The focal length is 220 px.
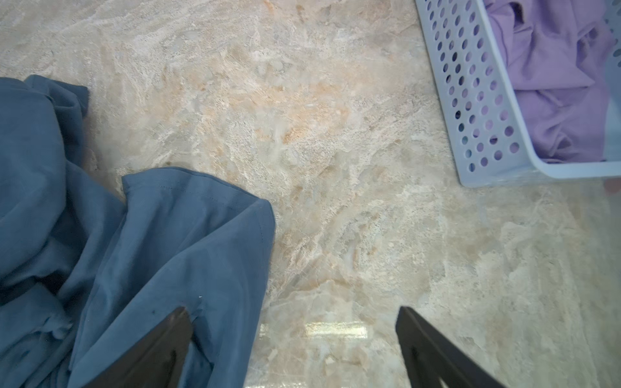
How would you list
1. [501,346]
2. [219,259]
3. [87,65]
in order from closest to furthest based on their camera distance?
[219,259] < [501,346] < [87,65]

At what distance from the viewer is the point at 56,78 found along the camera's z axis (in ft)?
0.85

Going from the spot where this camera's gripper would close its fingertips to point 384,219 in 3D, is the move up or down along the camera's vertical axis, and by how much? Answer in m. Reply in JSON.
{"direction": "up", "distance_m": 0.025}

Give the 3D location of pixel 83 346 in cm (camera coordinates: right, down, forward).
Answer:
(-16.6, 11.1, 16.8)

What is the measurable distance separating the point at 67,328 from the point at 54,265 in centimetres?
5.0

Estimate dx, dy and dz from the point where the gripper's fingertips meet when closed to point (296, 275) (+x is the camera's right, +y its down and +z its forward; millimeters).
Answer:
(-2, 26, 126)

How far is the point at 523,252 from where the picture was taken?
239 mm

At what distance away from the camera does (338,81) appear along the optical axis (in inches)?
10.95

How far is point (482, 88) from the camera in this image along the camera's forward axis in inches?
8.27

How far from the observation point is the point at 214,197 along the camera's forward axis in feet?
0.76

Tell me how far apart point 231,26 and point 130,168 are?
214mm

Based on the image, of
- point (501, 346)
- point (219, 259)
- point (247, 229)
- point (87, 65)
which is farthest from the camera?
point (87, 65)

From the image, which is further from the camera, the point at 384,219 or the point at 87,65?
the point at 87,65

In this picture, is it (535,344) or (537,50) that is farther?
(537,50)

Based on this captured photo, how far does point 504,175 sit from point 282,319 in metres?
0.24

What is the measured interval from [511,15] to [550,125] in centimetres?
12.2

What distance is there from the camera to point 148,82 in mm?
264

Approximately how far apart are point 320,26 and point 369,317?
1.120ft

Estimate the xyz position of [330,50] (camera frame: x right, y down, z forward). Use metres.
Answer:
(0.044, -0.178, 0.289)

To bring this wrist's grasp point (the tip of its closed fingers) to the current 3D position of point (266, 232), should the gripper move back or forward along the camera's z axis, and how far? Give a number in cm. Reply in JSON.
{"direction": "forward", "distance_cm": 11.1}

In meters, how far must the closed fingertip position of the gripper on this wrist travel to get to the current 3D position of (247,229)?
0.11

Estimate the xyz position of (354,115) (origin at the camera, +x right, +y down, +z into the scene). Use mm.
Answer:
(69, -91, 268)

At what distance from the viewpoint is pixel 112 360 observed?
155mm

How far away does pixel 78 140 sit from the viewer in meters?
0.23

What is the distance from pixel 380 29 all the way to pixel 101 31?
0.37 m

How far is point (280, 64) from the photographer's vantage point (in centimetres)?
28.0

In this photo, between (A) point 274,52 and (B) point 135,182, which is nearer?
(B) point 135,182
